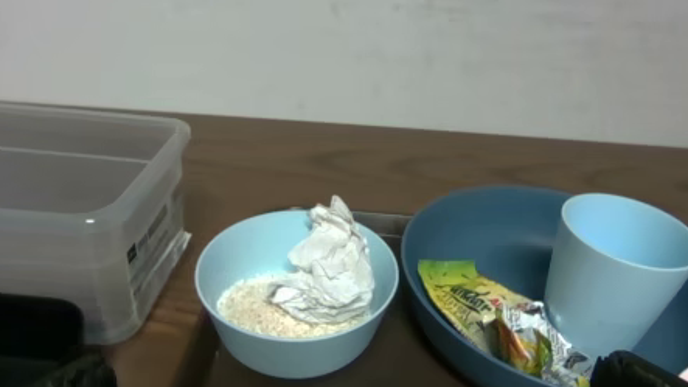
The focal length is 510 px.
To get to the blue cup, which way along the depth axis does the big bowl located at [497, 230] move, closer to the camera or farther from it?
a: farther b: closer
b
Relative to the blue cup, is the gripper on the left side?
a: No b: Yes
b
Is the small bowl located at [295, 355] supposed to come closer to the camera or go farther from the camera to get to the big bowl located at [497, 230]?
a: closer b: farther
b
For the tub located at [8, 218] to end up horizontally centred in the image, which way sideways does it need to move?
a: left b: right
b
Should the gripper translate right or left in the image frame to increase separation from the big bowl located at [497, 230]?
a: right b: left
b
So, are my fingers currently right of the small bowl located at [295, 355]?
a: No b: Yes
b
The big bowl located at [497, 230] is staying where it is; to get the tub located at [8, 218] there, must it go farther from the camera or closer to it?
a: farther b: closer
a
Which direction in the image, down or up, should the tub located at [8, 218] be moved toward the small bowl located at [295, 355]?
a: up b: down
b
